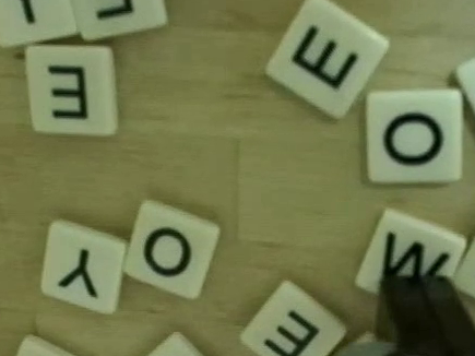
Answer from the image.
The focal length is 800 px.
> How wide is the tile near (x=331, y=50), for grasping purposes in cm?
1.9 cm
